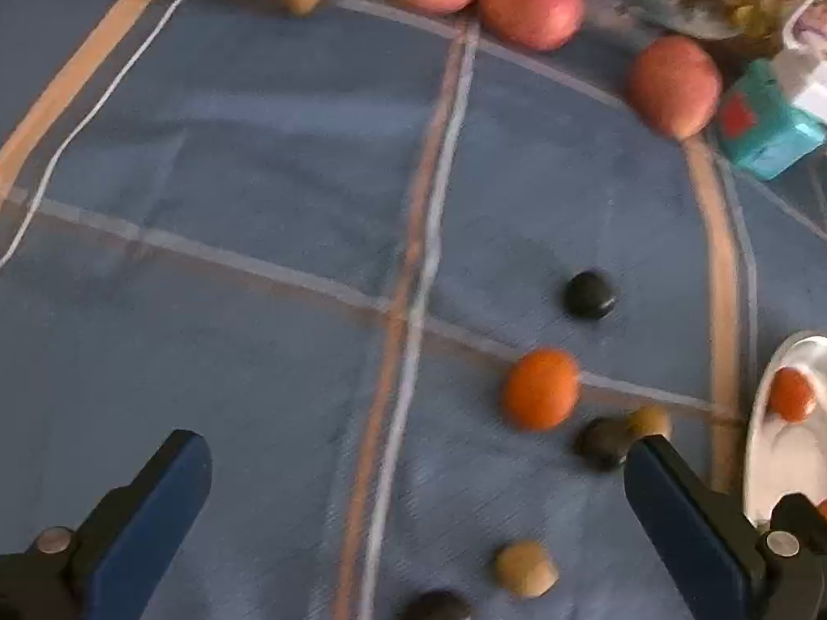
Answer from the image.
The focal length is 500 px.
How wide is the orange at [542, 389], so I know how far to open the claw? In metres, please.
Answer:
0.032 metres.
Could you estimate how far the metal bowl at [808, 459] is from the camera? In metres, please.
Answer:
0.259 metres.
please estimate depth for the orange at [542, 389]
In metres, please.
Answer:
0.194 metres.
